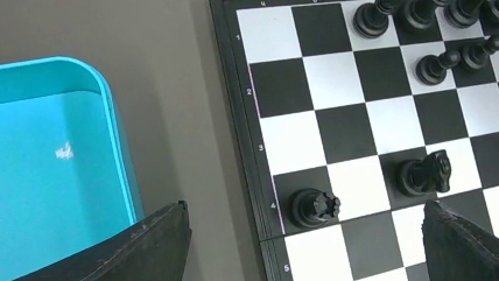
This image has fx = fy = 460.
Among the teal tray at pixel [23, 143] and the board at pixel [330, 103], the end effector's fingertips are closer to the board.
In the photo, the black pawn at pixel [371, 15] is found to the right of the gripper.
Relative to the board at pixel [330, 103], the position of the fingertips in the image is lower.
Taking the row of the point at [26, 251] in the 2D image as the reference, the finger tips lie above it.
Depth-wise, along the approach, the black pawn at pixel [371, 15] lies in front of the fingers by 17.7 cm.
